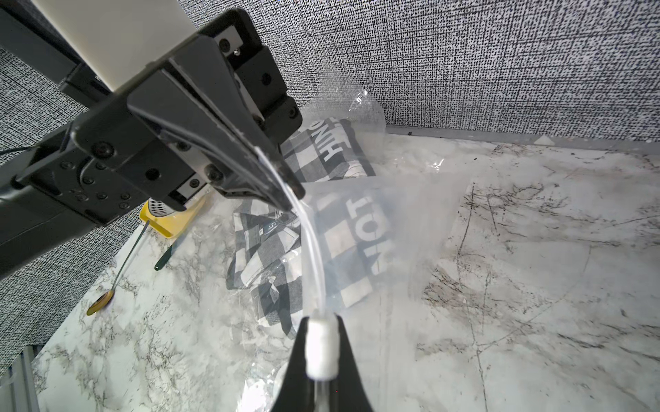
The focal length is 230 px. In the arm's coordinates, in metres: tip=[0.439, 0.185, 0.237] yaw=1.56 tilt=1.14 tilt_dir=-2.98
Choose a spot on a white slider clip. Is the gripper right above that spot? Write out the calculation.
White slider clip: at (321, 357)
Going straight down, the gripper lands at: (394, 367)
Error right in the picture: about 0.008 m (as if seen from straight overhead; perspective puts the point's pixel left of the landing spot)
Error up in the picture: about -0.011 m (as if seen from straight overhead; perspective puts the point's pixel above the landing spot)
Picture right, in the arm's axes = (cos(yaw), sin(yaw)) = (cos(1.56), sin(1.56)) = (0.011, 1.000)
Picture up, in the arm's axes = (-sin(yaw), cos(yaw)) = (-1.000, 0.011)
Move = error right * picture right + error up * picture up = 0.008 * (0.011, 1.000) + (-0.011) * (-1.000, 0.011) = (0.011, 0.008) m
Goal = tip + move = (0.439, 0.185) + (0.011, 0.008) = (0.450, 0.193) m
Length of the move = sqrt(0.011^2 + 0.008^2) = 0.014 m
Lined up (within 0.02 m)? 0.014 < 0.02, so yes
